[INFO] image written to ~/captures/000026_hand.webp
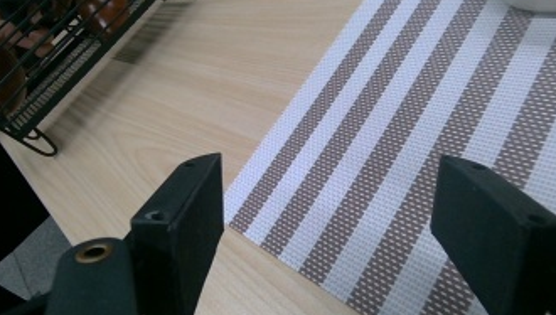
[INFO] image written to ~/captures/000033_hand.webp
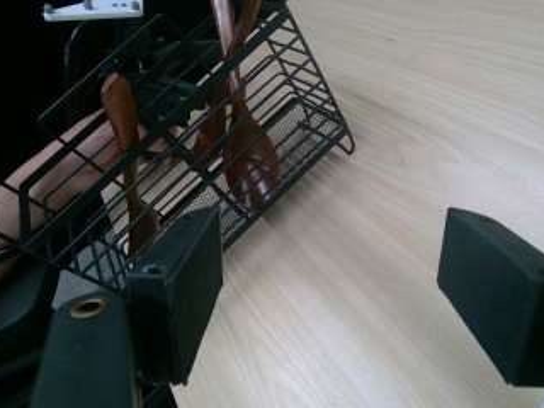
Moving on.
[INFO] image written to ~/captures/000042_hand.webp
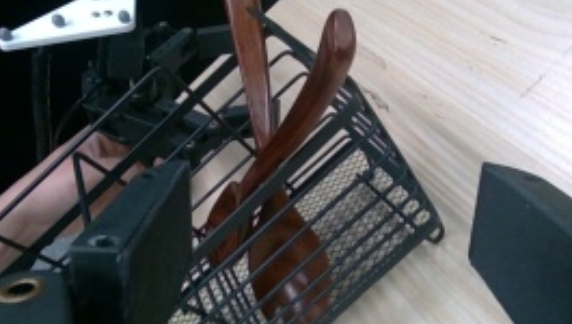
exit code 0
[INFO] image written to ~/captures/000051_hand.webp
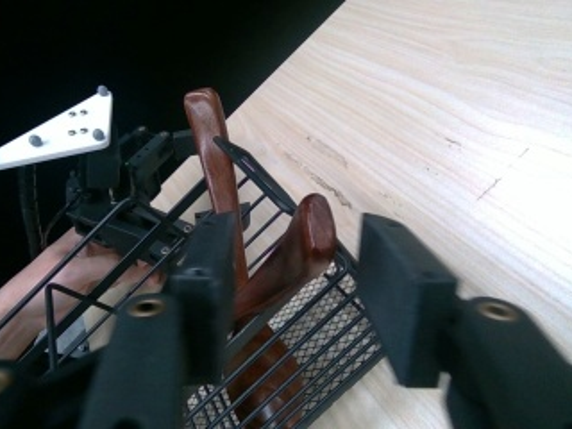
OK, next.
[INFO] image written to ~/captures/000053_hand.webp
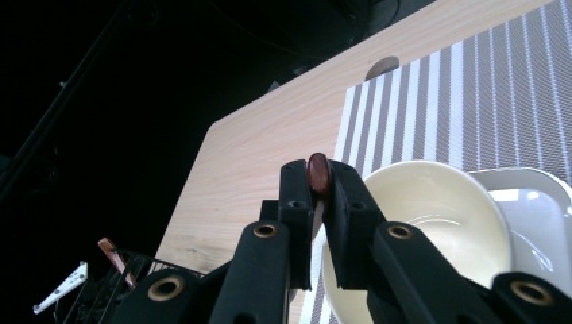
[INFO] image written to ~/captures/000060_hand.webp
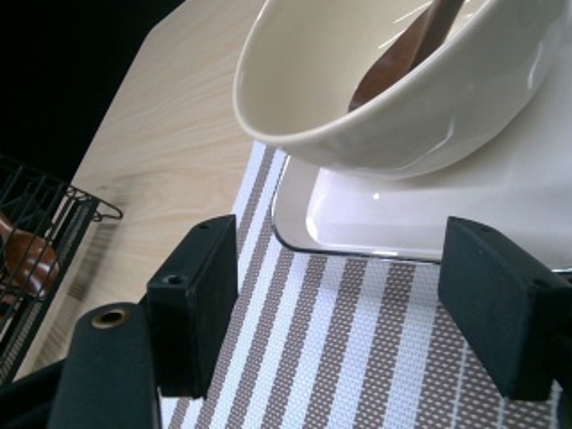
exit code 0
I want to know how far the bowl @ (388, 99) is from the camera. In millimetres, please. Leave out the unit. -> 93
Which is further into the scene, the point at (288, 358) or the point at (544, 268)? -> point at (288, 358)
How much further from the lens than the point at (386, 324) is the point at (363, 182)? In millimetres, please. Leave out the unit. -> 35
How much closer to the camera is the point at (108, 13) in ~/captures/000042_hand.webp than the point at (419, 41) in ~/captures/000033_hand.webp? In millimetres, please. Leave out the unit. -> 64
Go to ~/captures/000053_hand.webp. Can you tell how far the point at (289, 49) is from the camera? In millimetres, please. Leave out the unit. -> 1631
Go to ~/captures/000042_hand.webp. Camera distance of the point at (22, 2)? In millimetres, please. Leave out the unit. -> 891
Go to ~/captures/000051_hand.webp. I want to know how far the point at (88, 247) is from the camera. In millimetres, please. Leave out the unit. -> 269
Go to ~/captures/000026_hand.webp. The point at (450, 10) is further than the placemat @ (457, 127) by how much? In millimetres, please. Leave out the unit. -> 36
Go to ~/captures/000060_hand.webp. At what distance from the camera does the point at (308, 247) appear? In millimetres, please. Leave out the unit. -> 172
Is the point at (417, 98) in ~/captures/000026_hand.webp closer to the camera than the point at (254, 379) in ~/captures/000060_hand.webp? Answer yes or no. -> Yes.
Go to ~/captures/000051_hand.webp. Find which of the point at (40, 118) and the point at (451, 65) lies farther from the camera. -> point at (40, 118)
